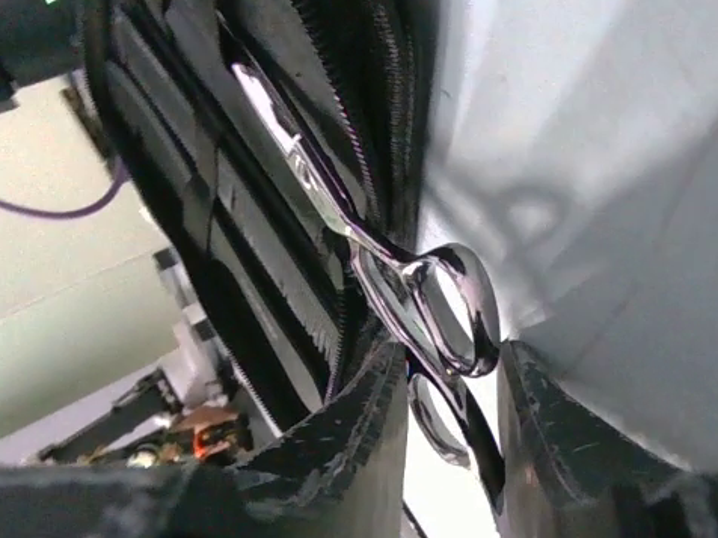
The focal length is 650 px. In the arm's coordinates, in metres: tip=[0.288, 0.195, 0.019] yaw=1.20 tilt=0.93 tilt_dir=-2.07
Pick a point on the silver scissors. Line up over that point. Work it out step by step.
Silver scissors: at (454, 348)
Where the gripper would land: (455, 350)
Gap right in the image ≈ 0.000 m
Gap up in the image ≈ 0.000 m
Image right, in the arm's axes = (cos(yaw), sin(yaw)) = (cos(1.20), sin(1.20)) = (0.362, 0.932)
Image up, in the arm's axes = (-sin(yaw), cos(yaw)) = (-0.932, 0.362)
Move = gap right × image right + gap up × image up = 0.000 × (0.362, 0.932) + 0.000 × (-0.932, 0.362) = (0.000, 0.000) m
Goal = tip + move = (0.288, 0.195) + (0.000, 0.000) = (0.288, 0.195) m
Distance to move = √(0.000² + 0.000²) = 0.000 m
Lined up to begin with (within 0.02 m)? 0.000 < 0.02, so yes
